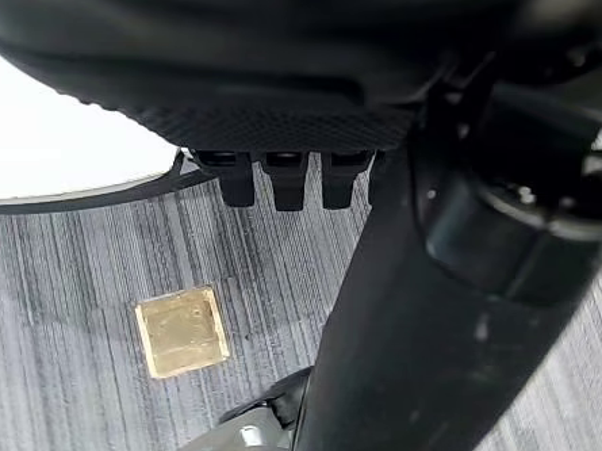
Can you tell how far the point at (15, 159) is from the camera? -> 26.0 cm
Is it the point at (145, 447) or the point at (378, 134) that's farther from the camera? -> the point at (145, 447)
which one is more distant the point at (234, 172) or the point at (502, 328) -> the point at (234, 172)
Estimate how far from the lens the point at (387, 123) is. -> 6.7 cm
